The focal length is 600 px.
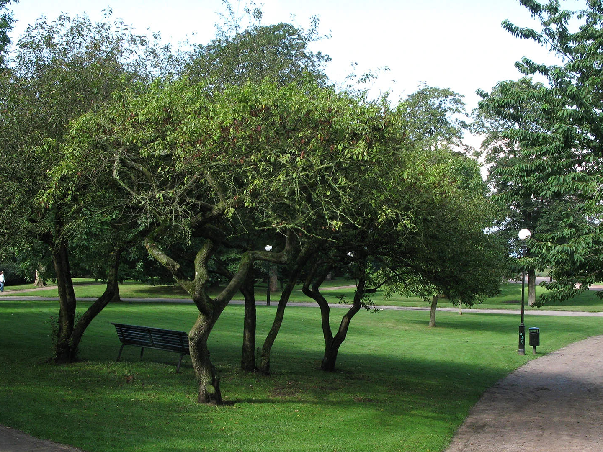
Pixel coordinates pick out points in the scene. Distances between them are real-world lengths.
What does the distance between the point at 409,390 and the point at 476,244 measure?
3.92 meters

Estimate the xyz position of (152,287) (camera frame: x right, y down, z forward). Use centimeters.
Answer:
(-1320, 542, 5317)

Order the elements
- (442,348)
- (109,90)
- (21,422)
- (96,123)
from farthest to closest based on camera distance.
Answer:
1. (442,348)
2. (109,90)
3. (96,123)
4. (21,422)

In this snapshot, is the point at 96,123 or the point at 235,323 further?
the point at 235,323

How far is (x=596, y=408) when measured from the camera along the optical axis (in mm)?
13475

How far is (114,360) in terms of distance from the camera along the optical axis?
14362mm

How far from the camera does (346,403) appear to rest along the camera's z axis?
1190cm

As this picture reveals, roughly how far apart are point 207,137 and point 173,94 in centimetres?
113

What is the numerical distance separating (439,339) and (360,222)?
18644mm

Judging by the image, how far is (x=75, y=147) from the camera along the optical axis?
1005 cm

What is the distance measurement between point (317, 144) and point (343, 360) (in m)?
10.4

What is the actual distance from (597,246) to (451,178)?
491cm

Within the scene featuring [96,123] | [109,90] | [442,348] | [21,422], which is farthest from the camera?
[442,348]

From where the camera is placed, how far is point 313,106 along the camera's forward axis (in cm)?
1011

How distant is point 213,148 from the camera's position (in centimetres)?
999

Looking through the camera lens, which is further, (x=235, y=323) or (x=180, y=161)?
(x=235, y=323)

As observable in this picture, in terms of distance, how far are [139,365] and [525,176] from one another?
9.42 meters

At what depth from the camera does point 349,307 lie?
42.5 meters

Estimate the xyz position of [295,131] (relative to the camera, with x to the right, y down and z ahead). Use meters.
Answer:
(-0.11, -1.63, 10.37)

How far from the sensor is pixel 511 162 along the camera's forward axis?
4338cm

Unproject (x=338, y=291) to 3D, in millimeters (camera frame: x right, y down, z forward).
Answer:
(3521, 6319, 58431)

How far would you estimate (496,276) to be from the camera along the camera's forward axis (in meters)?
26.3

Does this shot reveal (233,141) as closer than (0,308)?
Yes
